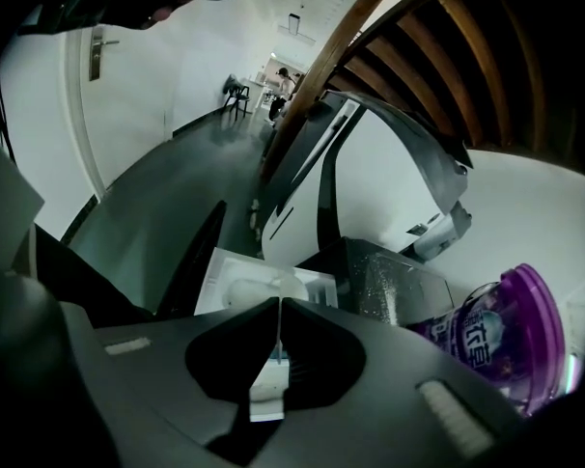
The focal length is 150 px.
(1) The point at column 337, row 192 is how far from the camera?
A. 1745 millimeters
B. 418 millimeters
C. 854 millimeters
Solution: B.
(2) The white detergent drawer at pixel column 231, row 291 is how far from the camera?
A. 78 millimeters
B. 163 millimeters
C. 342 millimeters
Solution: B.
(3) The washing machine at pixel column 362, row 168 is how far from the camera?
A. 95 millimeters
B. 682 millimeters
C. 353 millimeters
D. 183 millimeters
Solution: C.
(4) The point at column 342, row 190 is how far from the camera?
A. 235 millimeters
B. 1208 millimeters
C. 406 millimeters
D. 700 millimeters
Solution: C.
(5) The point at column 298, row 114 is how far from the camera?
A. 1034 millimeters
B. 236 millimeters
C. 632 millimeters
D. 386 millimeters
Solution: A.
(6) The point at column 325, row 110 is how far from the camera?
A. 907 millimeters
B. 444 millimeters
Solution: B.
